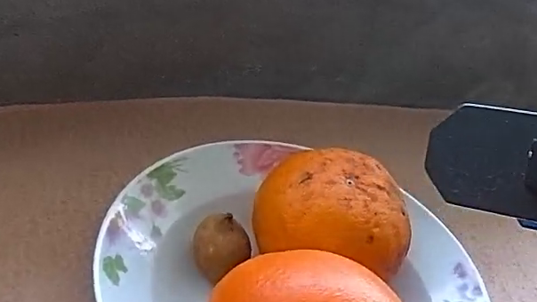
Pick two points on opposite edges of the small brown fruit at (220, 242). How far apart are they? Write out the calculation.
True size ≈ 2.7 cm
Edges: (194, 263), (242, 225)
Size in pixels = √((242 − 194)² + (263 − 225)²) = 61 px
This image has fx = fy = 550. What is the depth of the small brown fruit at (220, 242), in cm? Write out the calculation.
Distance from the camera = focal length × true size ÷ size in pixels = 550 × 2.7 ÷ 61 = 24.3 cm
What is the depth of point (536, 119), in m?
0.086
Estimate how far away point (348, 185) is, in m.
0.229
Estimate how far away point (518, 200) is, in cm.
8.7
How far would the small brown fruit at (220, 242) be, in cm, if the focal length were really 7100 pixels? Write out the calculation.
Distance from the camera = focal length × true size ÷ size in pixels = 7100 × 2.7 ÷ 61 = 314.3 cm
